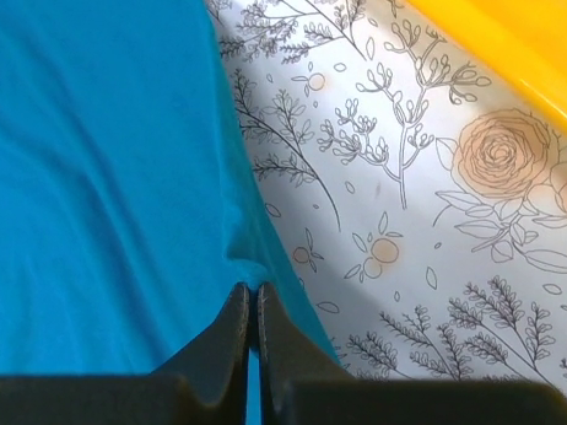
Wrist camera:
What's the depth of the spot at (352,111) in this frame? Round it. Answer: about 0.24 metres
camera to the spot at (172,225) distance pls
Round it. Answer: about 0.28 metres
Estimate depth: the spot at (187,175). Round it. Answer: about 0.27 metres
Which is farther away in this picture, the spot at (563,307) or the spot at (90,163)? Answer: the spot at (90,163)
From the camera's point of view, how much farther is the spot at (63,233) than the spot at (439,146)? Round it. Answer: about 0.08 metres
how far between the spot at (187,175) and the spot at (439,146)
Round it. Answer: about 0.14 metres
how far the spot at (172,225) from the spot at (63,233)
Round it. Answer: about 0.09 metres
